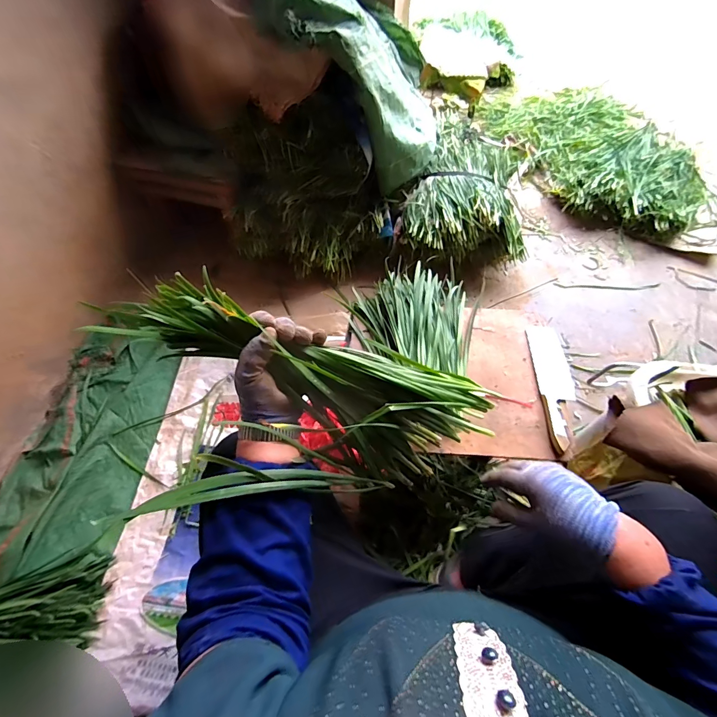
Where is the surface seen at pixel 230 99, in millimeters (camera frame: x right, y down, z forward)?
(-330, -666, 944)

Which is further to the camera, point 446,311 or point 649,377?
point 446,311

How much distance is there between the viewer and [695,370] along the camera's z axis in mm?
661

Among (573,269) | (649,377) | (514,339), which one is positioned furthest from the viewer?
(573,269)

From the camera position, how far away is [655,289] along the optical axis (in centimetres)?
125.1

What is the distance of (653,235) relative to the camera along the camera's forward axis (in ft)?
4.249

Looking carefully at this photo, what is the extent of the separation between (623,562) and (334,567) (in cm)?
30.9

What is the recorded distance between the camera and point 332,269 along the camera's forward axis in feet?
3.824

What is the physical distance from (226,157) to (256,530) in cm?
99.6

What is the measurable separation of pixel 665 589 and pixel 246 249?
1.183 m

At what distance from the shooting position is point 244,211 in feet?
3.569

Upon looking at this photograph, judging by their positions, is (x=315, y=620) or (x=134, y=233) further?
(x=134, y=233)

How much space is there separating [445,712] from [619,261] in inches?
58.49

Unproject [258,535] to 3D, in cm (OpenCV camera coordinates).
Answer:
(-10.2, 18.0, 37.4)

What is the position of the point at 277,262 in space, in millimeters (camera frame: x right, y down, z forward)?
(-262, -309, 1190)

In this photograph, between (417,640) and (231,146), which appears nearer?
(417,640)

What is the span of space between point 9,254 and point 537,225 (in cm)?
160.2

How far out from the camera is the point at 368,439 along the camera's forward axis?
1.553 ft

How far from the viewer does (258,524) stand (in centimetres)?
37.7

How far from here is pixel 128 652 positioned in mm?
741

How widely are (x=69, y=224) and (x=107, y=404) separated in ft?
1.627

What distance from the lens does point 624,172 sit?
1.345 meters

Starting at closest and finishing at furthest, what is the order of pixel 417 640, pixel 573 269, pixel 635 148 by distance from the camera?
pixel 417 640, pixel 573 269, pixel 635 148
